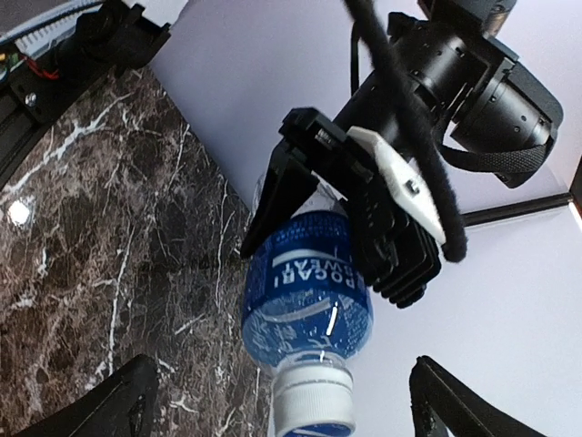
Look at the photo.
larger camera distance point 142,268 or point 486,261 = point 486,261
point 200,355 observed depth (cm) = 49
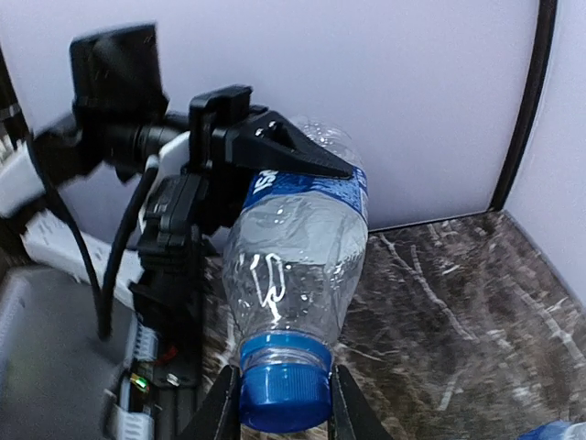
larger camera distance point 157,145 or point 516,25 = point 516,25
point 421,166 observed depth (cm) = 59
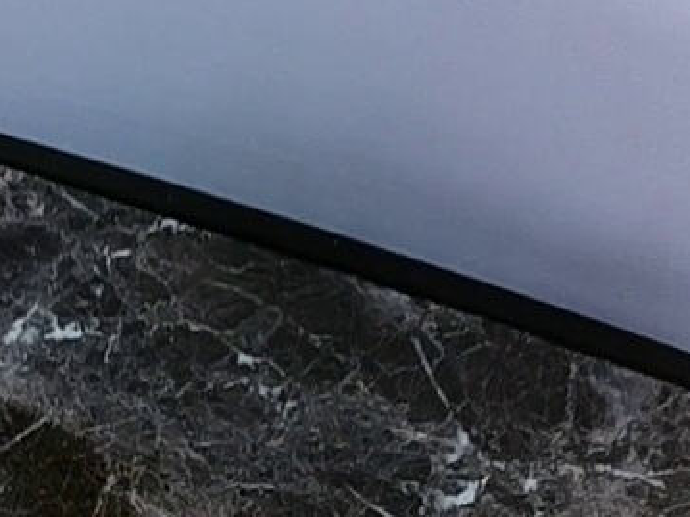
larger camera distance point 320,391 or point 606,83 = point 320,391
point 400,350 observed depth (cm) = 35
